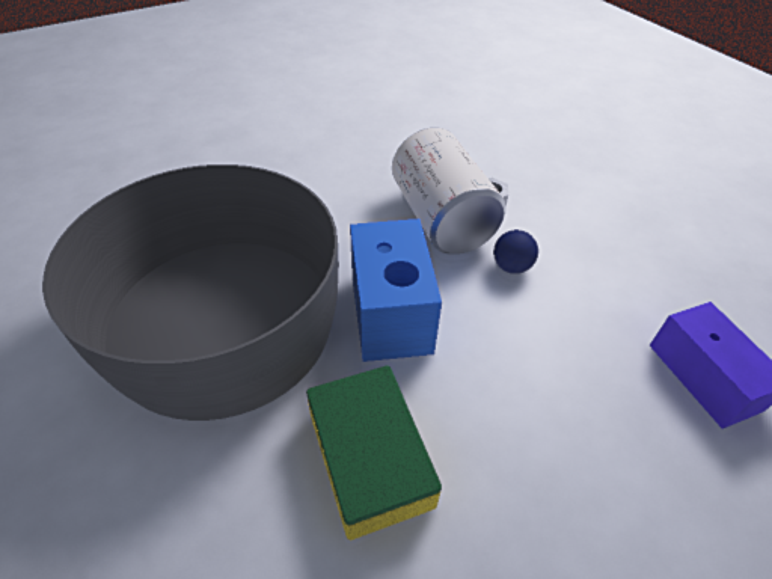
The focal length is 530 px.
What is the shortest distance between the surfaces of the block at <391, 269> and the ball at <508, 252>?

roughly 70 mm

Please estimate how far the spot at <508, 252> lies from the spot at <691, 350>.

roughly 157 mm

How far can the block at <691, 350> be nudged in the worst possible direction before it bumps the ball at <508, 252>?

roughly 112 mm

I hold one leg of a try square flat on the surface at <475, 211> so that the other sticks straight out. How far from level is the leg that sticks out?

roughly 0°

